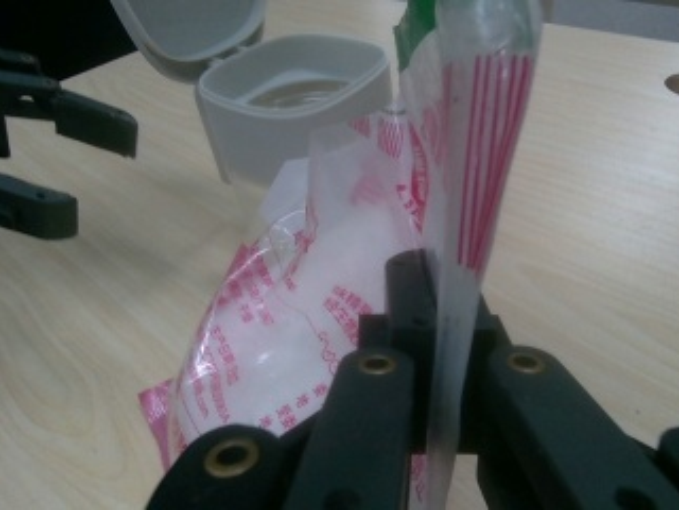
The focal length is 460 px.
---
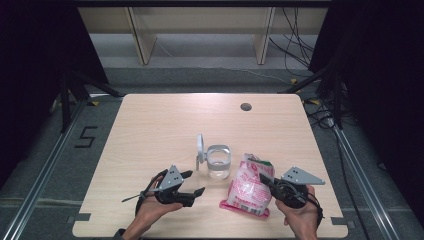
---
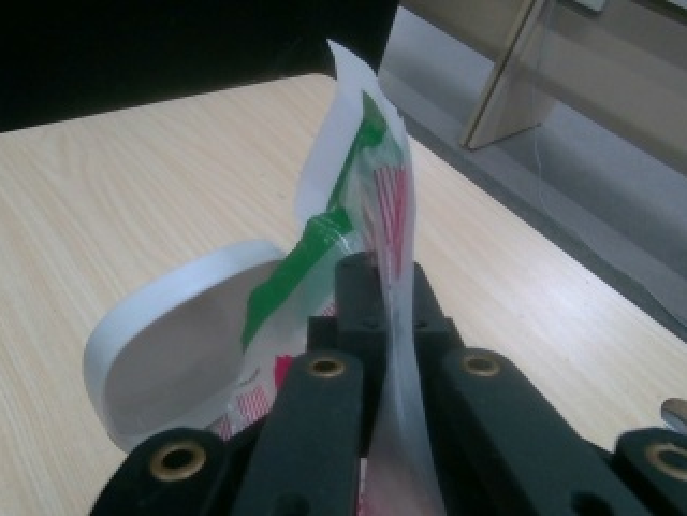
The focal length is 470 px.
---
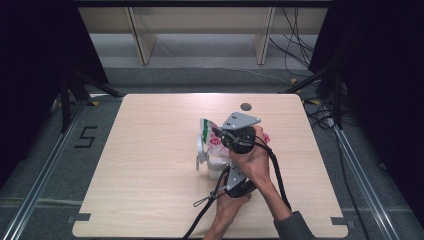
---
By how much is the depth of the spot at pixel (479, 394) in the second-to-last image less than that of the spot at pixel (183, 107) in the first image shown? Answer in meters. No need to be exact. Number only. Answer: 0.37
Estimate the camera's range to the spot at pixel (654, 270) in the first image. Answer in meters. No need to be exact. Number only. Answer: 0.22
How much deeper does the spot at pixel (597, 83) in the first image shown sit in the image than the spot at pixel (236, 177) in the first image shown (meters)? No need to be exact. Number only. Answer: 0.15
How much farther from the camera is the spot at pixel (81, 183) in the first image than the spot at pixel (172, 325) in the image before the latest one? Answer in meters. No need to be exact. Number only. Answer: 0.24
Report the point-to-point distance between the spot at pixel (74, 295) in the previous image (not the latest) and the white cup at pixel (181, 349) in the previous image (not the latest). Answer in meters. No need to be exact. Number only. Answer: 0.22
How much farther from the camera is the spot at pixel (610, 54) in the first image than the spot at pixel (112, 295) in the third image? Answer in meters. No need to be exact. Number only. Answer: 0.08
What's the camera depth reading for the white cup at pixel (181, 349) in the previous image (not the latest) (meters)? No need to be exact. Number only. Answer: 0.14
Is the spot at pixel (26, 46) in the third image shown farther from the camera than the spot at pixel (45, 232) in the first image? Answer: yes
